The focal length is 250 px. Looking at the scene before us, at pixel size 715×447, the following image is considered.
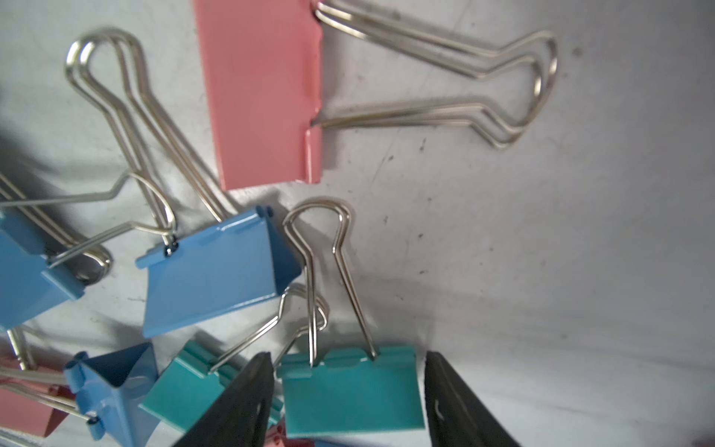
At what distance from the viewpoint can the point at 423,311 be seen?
8.8 cm

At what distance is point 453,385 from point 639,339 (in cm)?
6.7

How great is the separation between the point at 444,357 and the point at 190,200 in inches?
4.09

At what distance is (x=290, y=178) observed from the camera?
0.217 ft

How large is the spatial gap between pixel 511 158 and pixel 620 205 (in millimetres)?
33

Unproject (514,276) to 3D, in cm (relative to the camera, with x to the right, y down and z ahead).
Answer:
(5.3, 1.5, 7.9)

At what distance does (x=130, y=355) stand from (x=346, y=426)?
95mm

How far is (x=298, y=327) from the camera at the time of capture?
0.318 feet

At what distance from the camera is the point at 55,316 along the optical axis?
109mm

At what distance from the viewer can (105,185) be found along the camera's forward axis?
0.266ft

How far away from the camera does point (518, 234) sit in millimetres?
74

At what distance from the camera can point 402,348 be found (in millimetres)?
93

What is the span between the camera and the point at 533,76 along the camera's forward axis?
0.06m

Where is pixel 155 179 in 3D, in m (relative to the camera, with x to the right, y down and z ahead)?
(-0.061, -0.013, 0.079)

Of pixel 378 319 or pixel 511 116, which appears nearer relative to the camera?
pixel 511 116

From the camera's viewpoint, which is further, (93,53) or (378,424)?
(378,424)
